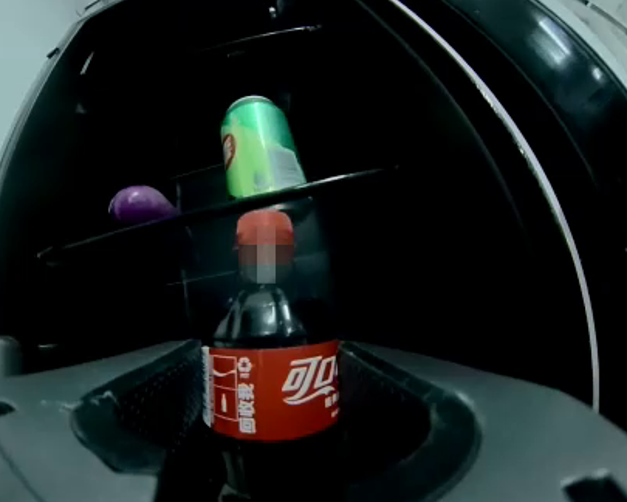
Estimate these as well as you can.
If I drew a straight line from the bottle at pixel column 268, row 378 to the spot at column 263, row 175, how long would it be? Approximately 5.0 inches
Looking at this photo, what's the depth of the can at pixel column 260, row 151? Approximately 6.3 inches
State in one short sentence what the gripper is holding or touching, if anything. The gripper appears to be holding a dark bottle with a red label, between its two jaws.
What's the camera's distance to the spot at column 226, row 140? Approximately 6.8 inches
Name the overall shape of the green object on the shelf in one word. Cylindrical
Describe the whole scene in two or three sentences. A wrist camera looks past dark gray gripper jaws into a dark, shelf-like space. A bottle with a red cap and a red label with white Chinese characters stands upright between the jaws. Behind it, a green can and a rounded purple object rest on a dark shelf.
how far away is the can at pixel column 260, row 151 from the eggplant at pixel column 140, row 203 Approximately 3.8 inches
